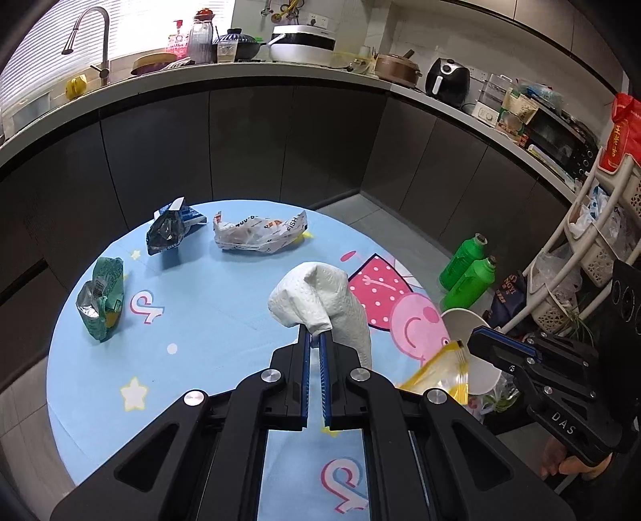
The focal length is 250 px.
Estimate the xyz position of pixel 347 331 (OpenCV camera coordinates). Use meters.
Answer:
(0.019, 0.035, 0.138)

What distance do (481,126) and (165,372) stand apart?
4.559 feet

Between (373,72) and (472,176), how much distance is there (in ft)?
3.145

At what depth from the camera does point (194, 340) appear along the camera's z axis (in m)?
0.245

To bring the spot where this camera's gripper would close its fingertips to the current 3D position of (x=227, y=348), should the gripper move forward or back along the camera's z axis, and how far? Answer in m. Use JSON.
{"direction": "forward", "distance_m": 0.118}

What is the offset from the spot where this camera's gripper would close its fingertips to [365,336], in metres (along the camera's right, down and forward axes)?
(0.033, 0.007, 0.019)

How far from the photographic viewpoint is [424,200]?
129.3 centimetres

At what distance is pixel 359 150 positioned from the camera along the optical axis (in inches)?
50.87

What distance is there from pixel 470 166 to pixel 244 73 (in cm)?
109.9

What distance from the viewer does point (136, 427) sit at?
16.2 centimetres

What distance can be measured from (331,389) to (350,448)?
0.186 meters

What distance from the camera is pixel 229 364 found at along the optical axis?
23.7 centimetres

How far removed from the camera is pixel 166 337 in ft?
0.784

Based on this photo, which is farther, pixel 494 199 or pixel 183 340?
pixel 494 199

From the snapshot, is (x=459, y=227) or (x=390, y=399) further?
(x=459, y=227)

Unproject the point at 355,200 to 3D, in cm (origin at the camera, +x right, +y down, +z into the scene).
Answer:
(27.0, -45.7, 156.6)

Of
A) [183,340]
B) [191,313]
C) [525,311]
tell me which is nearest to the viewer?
[183,340]

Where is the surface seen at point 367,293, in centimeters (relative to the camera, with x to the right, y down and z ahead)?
(7.3, 3.2, 33.0)

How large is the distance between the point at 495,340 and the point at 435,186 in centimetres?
131.0

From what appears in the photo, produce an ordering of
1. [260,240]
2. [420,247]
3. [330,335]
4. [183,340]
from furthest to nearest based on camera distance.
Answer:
[420,247] > [260,240] > [183,340] > [330,335]

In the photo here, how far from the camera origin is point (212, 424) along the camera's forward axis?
0.201 ft

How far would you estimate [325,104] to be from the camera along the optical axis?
0.891 meters

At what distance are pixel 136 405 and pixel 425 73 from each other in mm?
1887

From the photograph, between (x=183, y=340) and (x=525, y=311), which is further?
(x=525, y=311)

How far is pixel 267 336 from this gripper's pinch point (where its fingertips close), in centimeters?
15.2

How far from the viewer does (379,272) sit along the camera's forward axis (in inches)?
14.09

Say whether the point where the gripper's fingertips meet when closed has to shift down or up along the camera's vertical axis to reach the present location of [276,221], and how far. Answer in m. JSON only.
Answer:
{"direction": "up", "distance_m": 0.101}
